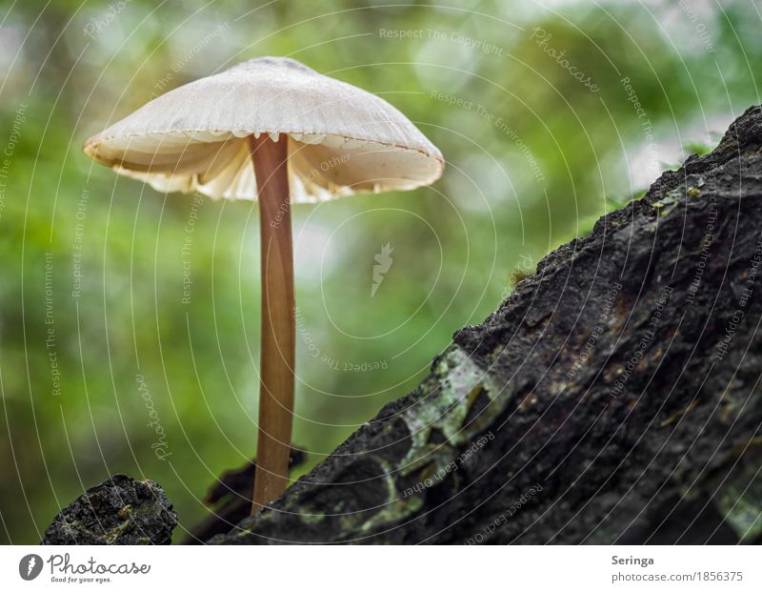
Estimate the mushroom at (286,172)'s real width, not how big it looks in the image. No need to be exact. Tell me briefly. Just about 2 inches.
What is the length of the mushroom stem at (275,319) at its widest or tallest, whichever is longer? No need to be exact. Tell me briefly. 2 inches, roughly.
